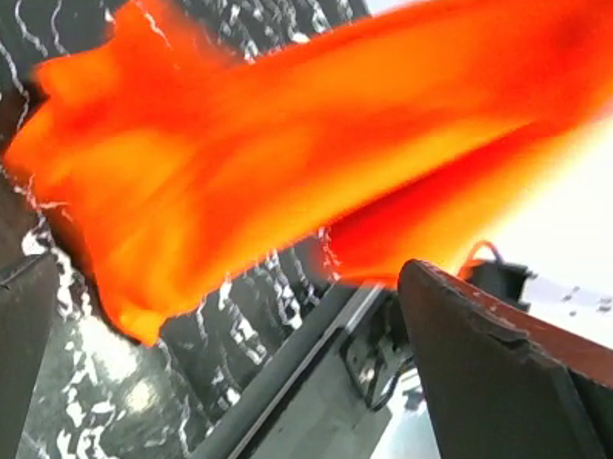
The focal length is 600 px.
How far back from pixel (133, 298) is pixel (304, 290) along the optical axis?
20.6 centimetres

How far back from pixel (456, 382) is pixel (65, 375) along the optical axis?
25.3 centimetres

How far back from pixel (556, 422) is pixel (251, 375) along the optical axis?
42.4 centimetres

